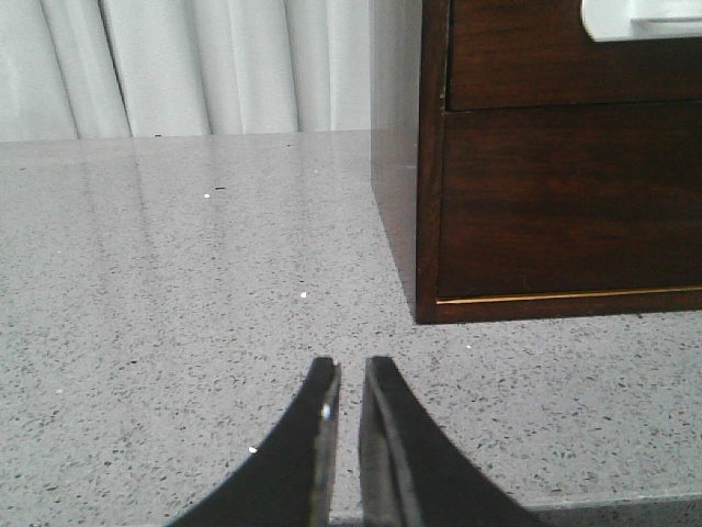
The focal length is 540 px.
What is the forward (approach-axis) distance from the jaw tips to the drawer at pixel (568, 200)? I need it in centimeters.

approximately 16.1 cm

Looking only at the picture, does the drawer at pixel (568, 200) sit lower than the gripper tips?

no

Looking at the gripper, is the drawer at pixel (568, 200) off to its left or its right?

right

